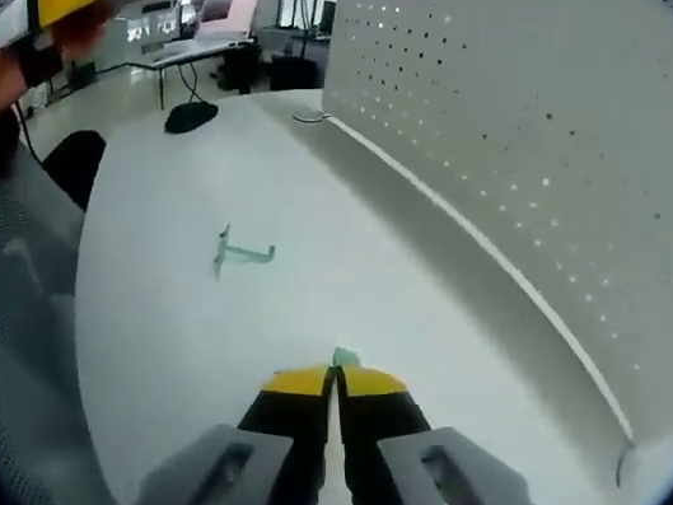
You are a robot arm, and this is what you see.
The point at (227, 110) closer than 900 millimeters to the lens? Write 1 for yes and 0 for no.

1

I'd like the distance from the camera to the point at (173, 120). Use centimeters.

32.5

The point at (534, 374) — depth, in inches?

6.4

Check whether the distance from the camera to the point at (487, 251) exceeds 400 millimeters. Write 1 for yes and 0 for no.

0

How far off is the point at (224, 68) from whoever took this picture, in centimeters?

281.6

